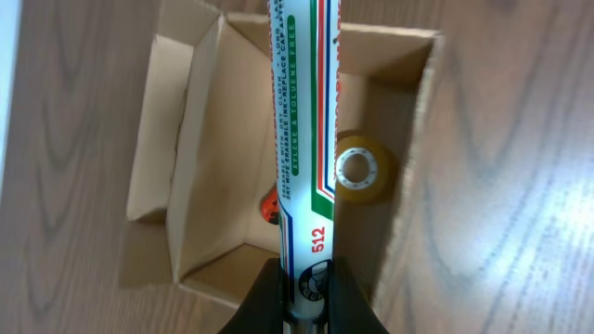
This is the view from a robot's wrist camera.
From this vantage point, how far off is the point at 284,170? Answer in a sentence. The image puts the point at 284,170 at a depth of 7.1 centimetres.
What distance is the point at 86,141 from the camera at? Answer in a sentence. The camera's distance to the point at 86,141 comes out to 36.8 centimetres.
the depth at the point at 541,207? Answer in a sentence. From where the picture was taken, the point at 541,207 is about 23.4 centimetres away.
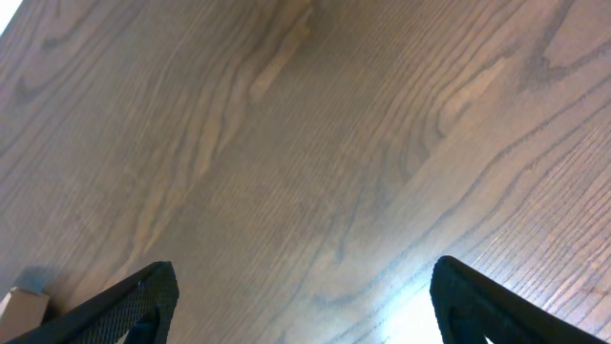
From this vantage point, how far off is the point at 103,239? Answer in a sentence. The image puts the point at 103,239 at a depth of 38.1 centimetres.
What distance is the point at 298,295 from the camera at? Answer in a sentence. The camera's distance to the point at 298,295 comes out to 33.4 centimetres.
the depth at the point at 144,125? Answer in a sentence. From where the picture was taken, the point at 144,125 is about 37.2 centimetres away.
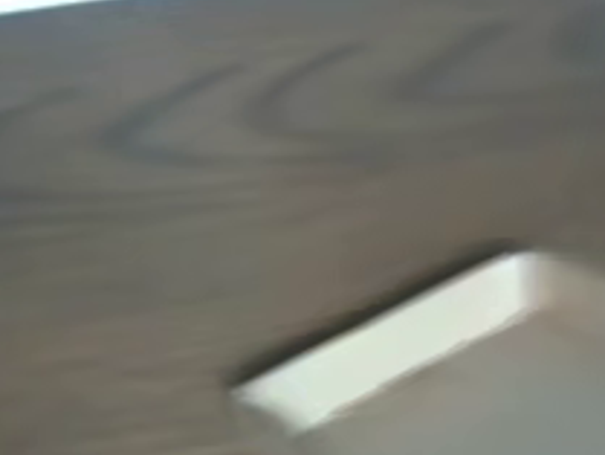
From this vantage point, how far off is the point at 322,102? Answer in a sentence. The image puts the point at 322,102 at a depth of 62.4 centimetres.
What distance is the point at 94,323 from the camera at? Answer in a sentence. The camera's distance to the point at 94,323 comes out to 51.3 centimetres.
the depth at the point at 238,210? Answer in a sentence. From where the picture was taken, the point at 238,210 is about 57.1 centimetres away.
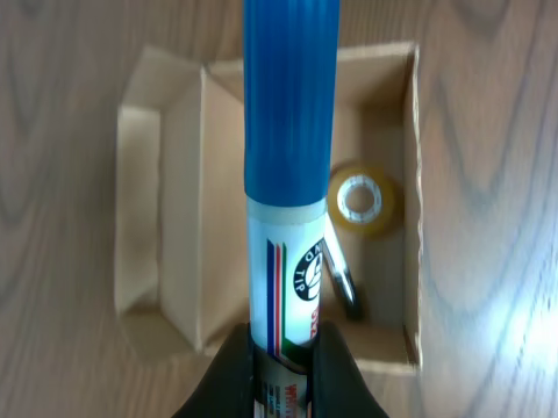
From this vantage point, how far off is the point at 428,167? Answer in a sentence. The image puts the point at 428,167 at a depth of 30.9 centimetres.
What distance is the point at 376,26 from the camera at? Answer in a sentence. The camera's distance to the point at 376,26 comes out to 32.5 centimetres.
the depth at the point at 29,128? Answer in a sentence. From where the picture was taken, the point at 29,128 is about 42.0 centimetres away.
